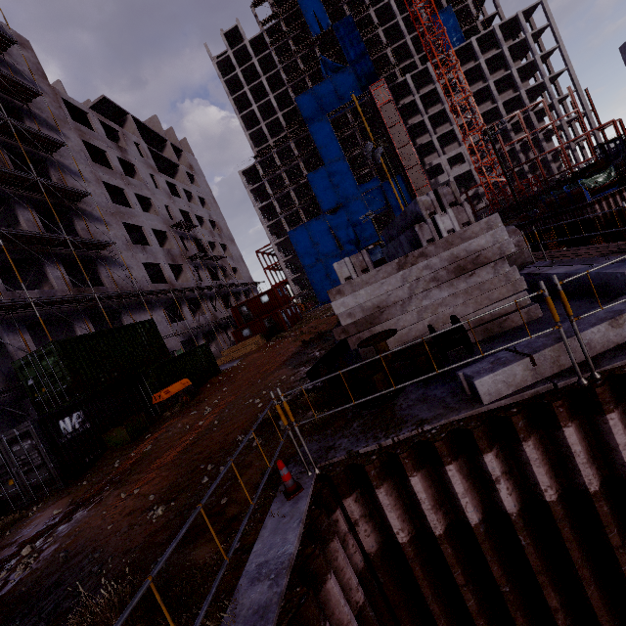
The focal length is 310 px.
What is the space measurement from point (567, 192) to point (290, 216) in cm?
4851

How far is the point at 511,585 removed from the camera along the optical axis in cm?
428

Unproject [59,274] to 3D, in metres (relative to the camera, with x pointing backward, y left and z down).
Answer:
(-20.22, 16.40, -2.50)

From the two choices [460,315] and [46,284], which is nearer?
[460,315]

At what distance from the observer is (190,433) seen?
9812 mm

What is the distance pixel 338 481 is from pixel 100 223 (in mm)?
29389

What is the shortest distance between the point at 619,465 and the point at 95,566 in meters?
7.64

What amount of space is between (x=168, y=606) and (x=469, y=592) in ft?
12.9

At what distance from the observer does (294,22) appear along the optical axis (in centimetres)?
6531

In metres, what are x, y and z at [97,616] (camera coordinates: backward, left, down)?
(-3.32, 2.29, 3.23)

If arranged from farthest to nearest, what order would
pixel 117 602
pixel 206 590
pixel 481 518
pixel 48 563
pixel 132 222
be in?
1. pixel 132 222
2. pixel 48 563
3. pixel 481 518
4. pixel 117 602
5. pixel 206 590

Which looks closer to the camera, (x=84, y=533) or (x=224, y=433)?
(x=84, y=533)

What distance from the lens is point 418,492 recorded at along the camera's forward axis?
426 cm

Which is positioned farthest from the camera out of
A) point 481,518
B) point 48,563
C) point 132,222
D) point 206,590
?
point 132,222

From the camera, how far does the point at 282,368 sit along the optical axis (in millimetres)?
14195

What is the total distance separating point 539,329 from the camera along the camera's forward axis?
609 centimetres

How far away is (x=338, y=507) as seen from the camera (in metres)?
4.38

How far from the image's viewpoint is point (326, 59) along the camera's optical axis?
60531mm

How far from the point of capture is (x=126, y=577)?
414 cm

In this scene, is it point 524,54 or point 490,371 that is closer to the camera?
point 490,371

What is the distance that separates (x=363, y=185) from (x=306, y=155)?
13.0 metres

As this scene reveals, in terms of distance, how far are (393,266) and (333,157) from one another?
5928cm

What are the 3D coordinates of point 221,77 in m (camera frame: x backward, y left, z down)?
(-65.88, 19.25, -49.51)
